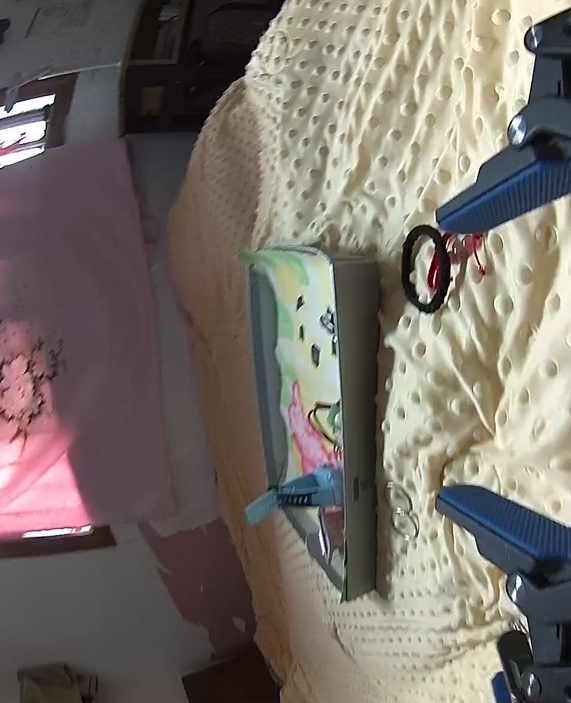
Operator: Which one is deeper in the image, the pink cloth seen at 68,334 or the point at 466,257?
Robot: The pink cloth seen at 68,334.
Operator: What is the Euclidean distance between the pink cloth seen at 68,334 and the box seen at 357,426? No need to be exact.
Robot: 44 inches.
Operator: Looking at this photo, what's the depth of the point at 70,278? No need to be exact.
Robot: 41 inches.
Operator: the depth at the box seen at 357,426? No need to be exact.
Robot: 10 inches.
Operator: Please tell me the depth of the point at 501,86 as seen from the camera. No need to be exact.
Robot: 5 inches.
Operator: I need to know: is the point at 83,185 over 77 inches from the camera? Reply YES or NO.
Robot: NO.
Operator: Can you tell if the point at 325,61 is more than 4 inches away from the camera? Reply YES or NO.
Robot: YES.
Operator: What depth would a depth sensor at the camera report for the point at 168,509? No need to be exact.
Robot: 50 inches.
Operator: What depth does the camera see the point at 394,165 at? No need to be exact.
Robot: 9 inches.
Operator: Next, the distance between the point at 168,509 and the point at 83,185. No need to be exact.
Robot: 46 inches.
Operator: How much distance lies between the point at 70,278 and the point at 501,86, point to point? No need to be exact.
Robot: 48 inches.
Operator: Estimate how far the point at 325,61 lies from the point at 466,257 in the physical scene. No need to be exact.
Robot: 9 inches.
